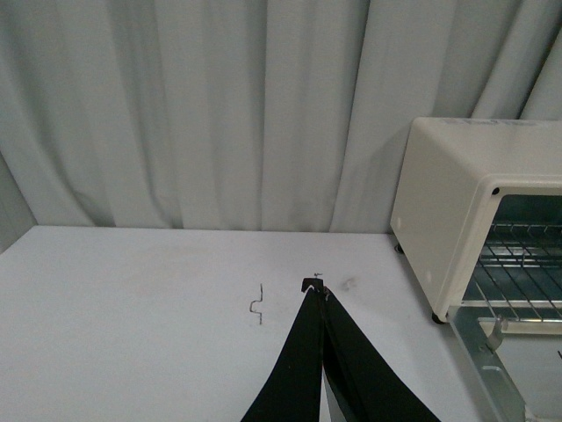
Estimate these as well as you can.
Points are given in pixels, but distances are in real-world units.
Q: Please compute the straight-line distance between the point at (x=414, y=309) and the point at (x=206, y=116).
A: 37.1cm
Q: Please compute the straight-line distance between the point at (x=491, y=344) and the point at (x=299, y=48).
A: 38.6cm
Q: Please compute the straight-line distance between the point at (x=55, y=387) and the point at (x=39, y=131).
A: 34.5cm
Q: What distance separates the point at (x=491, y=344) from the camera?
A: 33.2cm
